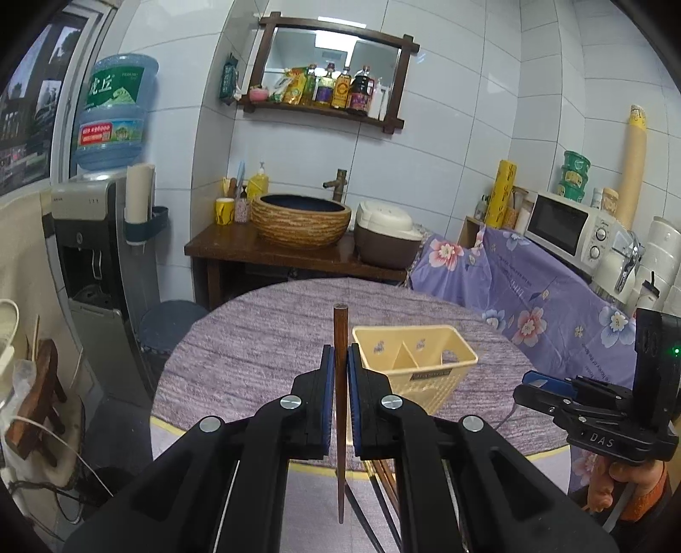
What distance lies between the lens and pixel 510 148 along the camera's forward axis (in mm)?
1145

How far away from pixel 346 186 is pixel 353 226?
203 millimetres

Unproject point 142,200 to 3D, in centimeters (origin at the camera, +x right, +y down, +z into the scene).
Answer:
(-56.6, -24.3, 55.4)

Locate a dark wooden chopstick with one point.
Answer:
(339, 409)

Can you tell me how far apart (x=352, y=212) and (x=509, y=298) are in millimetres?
840

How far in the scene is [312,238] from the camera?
2.862ft

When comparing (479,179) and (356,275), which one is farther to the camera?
(479,179)

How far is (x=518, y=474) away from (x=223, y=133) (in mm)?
1225

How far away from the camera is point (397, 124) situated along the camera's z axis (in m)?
1.036

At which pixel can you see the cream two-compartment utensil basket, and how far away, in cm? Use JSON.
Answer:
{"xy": [426, 374], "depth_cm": 25.2}

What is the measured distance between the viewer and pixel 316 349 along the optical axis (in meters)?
0.466

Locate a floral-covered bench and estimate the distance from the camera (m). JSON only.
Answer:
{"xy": [532, 289], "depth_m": 0.815}

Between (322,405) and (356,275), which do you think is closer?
(322,405)

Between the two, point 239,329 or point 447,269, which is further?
point 447,269

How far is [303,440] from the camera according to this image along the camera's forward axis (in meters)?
0.061

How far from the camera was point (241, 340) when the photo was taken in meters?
0.447

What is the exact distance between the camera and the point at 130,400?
2.587 ft

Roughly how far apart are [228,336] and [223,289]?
558 millimetres

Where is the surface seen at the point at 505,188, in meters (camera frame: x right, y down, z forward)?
(0.809, -0.481, 1.043)

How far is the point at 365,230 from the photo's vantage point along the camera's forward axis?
0.844 metres

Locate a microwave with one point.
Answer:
[570, 226]
